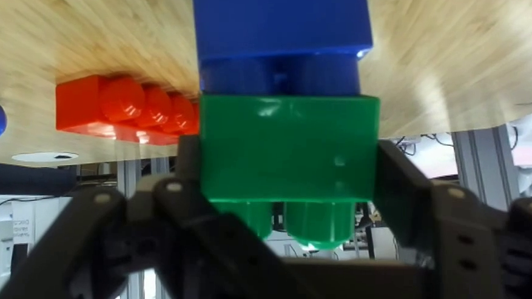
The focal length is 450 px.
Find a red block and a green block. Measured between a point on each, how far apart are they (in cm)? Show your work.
Red block: pixel (110, 108), depth ~ 28.5 cm
Green block: pixel (289, 145), depth ~ 14.9 cm
Difference in the image plane ~ 9.0 cm
Depth difference = 28.5 - 14.9 = 13.6 cm
Straight-line distance = sqrt(difference in the image plane**2 + depth difference**2) = sqrt(9.0**2 + 13.6**2) = 16.3 cm
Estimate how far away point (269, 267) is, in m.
0.084
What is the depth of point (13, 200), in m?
1.158
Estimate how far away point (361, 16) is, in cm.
15.7
